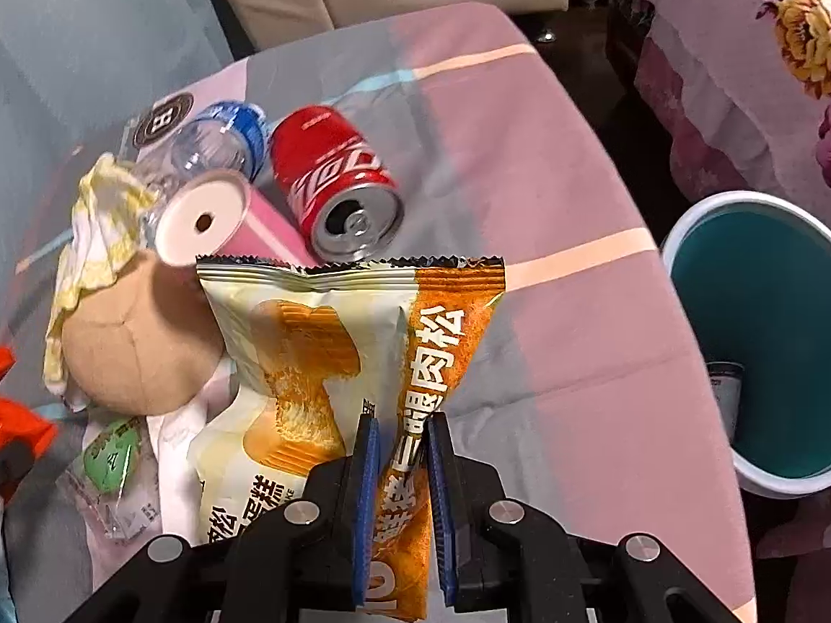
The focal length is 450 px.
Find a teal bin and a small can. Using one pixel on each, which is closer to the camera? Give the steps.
Teal bin: pixel (771, 290), depth ~ 31.3 cm
Small can: pixel (346, 205), depth ~ 22.4 cm
Compare the depths: 22.4 < 31.3
Closer: small can
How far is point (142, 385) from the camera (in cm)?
20.1
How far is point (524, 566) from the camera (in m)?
0.062
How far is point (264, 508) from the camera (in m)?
0.130
